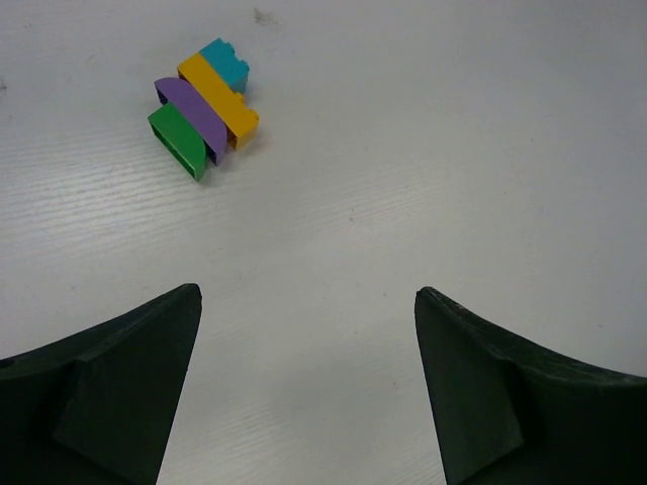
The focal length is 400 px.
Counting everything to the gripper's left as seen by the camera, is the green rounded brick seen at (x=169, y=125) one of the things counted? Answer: yes
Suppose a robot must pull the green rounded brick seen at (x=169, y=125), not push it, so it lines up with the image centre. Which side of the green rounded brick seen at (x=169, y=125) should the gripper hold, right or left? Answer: right
